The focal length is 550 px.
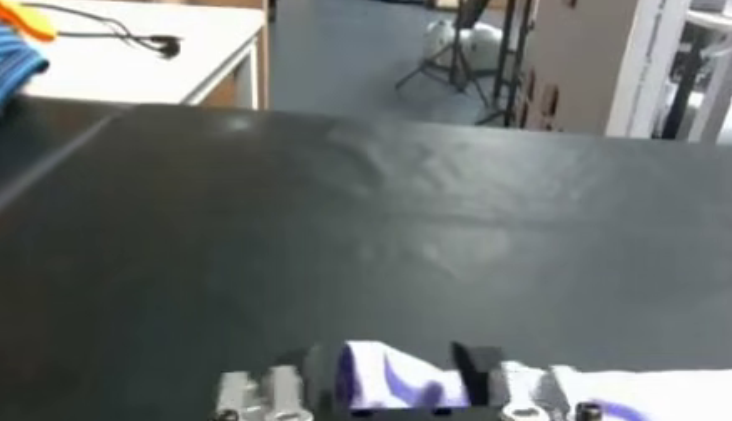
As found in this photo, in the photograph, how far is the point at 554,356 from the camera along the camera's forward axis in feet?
0.927

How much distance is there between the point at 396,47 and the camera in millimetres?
4222

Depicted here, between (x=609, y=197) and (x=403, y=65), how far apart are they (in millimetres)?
3474

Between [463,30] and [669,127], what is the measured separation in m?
1.685

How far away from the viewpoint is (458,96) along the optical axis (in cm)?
325.7

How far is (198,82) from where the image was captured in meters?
0.717

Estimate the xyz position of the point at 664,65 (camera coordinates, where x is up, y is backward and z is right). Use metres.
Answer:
(0.313, -1.189, 0.647)

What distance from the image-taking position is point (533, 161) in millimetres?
496

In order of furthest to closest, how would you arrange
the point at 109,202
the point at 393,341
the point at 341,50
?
the point at 341,50
the point at 109,202
the point at 393,341

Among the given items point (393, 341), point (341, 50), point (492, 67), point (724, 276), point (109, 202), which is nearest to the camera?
point (393, 341)

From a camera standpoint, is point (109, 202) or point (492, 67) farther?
point (492, 67)

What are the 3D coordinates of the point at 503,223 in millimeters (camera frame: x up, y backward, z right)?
(-9, -400, 101)

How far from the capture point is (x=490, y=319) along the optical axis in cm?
30.5

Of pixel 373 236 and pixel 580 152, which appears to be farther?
pixel 580 152

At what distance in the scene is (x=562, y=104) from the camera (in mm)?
1550

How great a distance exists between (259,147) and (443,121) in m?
2.481

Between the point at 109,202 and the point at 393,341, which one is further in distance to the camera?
the point at 109,202

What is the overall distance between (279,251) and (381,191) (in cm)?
11.1

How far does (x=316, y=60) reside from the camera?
3.797 metres

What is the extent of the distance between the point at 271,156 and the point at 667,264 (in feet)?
1.036

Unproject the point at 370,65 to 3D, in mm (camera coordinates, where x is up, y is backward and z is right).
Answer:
(973, -3736, 29)

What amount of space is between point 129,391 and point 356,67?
3.588 metres

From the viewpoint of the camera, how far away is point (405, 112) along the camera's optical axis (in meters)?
2.989
